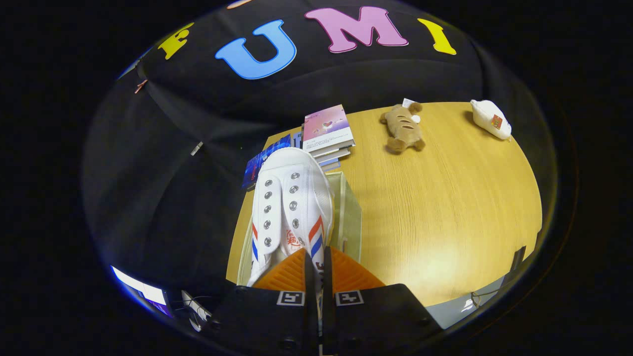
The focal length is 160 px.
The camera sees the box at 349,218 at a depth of twenty-six centimetres.
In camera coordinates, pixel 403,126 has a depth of forty-three centimetres.
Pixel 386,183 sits forty-two centimetres from the camera.
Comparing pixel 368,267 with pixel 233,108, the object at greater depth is pixel 233,108.
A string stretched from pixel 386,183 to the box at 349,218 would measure twenty-two centimetres.
